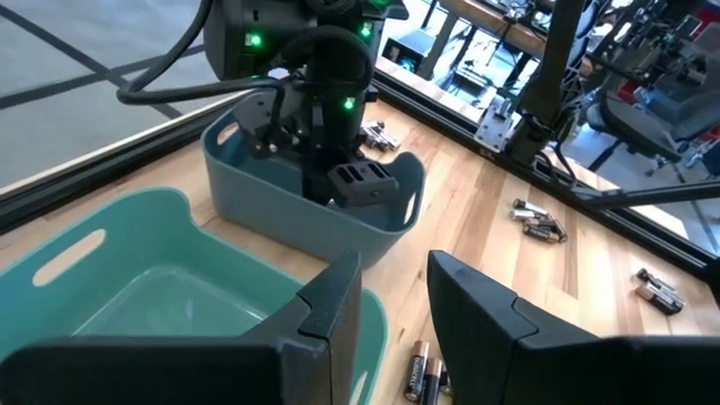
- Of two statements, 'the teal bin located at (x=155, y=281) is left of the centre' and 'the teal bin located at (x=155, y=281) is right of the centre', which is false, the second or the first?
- The second
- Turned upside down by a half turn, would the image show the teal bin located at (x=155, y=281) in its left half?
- No
